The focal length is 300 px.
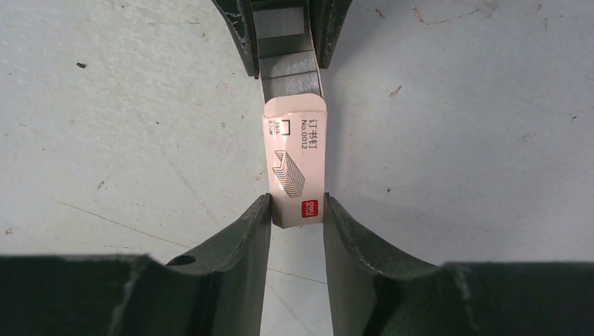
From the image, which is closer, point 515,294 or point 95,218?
point 515,294

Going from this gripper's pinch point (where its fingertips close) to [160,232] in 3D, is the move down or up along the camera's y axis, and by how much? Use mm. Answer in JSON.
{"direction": "down", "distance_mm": 20}

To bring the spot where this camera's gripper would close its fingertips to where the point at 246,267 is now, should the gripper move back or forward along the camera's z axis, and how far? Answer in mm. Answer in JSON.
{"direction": "back", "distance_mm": 73}

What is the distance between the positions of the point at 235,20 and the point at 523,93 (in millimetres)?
147

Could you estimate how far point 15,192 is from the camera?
0.164 metres

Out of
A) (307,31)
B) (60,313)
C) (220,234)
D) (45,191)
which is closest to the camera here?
(60,313)

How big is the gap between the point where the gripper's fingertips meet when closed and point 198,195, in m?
0.057

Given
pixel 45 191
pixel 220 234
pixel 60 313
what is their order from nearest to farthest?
pixel 60 313 < pixel 220 234 < pixel 45 191

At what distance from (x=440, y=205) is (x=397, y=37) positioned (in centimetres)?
9.5

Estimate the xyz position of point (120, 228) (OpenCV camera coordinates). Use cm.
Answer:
(-10.3, 3.5, 17.2)

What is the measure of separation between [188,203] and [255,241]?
8.8 centimetres

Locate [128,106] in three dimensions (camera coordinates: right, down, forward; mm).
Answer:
(-87, -31, 152)

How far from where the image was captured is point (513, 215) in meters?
0.175

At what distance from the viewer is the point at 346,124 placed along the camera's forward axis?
157mm

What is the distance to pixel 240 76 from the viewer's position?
0.149 metres

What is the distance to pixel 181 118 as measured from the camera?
0.506ft

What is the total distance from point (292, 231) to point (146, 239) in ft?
0.279

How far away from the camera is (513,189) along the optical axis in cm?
17.0

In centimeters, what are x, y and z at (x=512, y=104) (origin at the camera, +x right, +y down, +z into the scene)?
(11.1, -3.3, 15.6)

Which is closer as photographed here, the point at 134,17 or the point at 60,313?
the point at 60,313

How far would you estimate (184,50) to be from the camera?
0.145 meters

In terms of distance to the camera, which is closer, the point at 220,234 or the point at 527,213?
the point at 220,234

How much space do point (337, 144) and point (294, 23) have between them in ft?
0.204

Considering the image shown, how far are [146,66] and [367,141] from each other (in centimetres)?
11.7

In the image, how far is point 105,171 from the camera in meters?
0.161

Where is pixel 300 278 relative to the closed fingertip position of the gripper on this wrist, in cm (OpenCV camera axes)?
(0.2, 5.0, 3.5)

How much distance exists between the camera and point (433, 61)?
14.9cm
